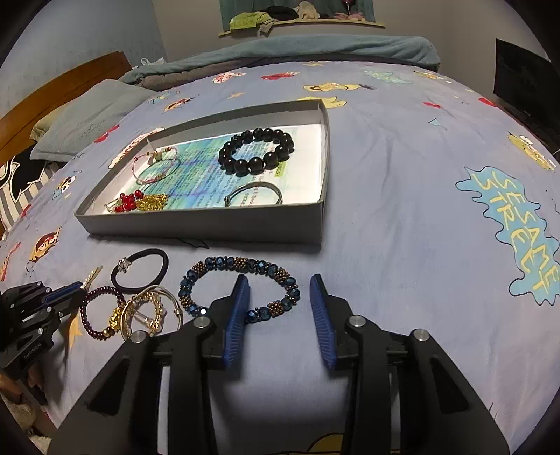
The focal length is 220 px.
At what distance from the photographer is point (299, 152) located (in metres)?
0.208

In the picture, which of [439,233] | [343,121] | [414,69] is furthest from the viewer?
[414,69]

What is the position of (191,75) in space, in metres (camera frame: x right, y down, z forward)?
(-0.447, -0.804, 0.852)

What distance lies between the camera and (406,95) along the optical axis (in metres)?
0.322

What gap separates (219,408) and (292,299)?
0.235ft

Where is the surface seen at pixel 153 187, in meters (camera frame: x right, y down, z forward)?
(-0.153, -0.052, 0.231)

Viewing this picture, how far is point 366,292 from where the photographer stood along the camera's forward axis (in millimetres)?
106

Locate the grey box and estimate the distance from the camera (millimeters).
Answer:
(210, 224), 135 millimeters

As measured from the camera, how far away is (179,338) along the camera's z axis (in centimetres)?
6.5

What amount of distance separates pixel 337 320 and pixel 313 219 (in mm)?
58

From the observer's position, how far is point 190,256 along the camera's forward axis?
0.144 m

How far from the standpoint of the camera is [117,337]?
0.105m

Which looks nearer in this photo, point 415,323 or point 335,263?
point 415,323

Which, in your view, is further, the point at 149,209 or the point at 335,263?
the point at 149,209

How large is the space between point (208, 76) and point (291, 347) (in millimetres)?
1187

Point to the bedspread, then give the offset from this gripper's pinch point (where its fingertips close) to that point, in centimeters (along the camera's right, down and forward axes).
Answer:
(403, 182), offset (10.3, -7.5, 2.5)

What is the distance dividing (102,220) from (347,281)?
0.731 ft

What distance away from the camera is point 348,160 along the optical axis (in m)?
0.186

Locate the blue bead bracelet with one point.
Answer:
(252, 266)

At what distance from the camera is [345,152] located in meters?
0.195
